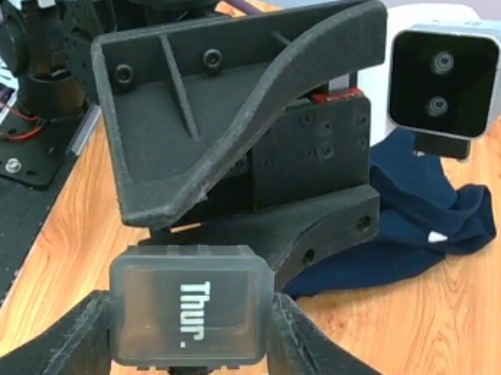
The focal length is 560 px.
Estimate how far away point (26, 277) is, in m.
0.47
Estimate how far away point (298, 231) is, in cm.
21.1
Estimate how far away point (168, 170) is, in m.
0.15
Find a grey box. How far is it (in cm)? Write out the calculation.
Position in the image: (188, 303)
Endpoints: (111, 306), (270, 306)
Span in pixels = 270 - 111 = 159 px
Real span ≈ 3.8 cm
Distance from the camera = focal length × real span / span in pixels = 560 × 3.8 / 159 = 13.4 cm
